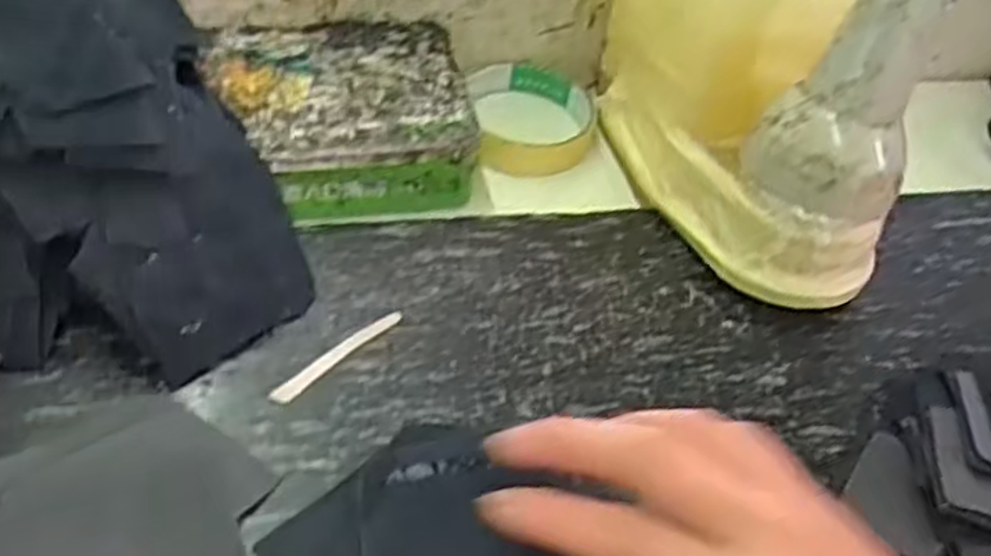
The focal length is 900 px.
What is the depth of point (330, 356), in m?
0.374
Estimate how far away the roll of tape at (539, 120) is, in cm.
52.4
